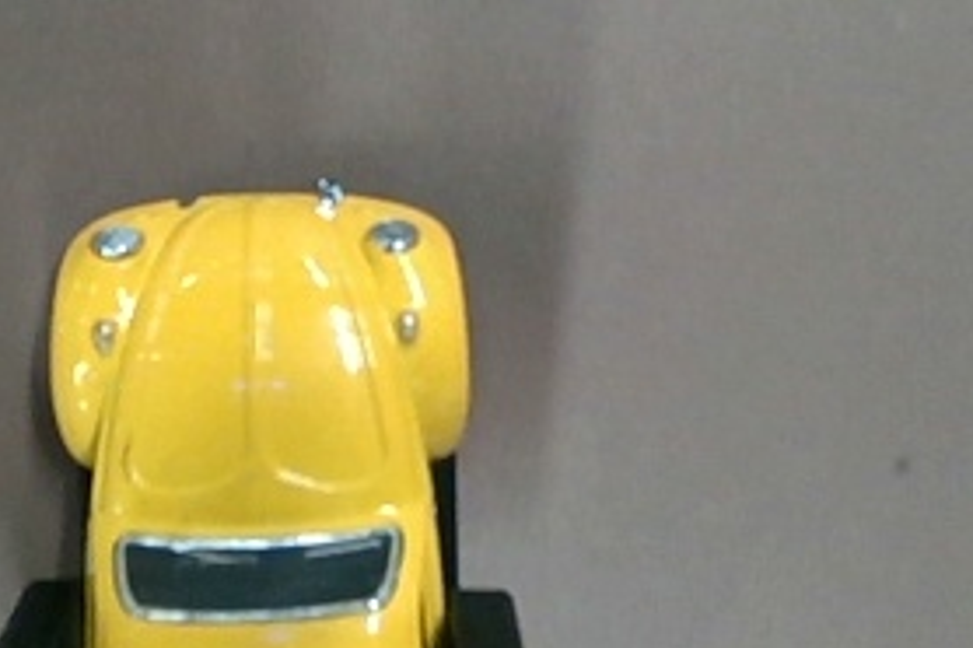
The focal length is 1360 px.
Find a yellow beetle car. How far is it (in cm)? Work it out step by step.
Pixel: (260, 348)
Edges: (89, 600), (446, 589)
Apparent span = √((446 - 89)² + (600 - 589)²) = 357 px
Physical span ≈ 3.6 cm
Distance from the camera = focal length × physical span / apparent span = 1360 × 3.6 / 357 = 13.7 cm
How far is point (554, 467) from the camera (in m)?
0.17
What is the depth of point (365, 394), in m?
0.14
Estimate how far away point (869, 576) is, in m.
0.17
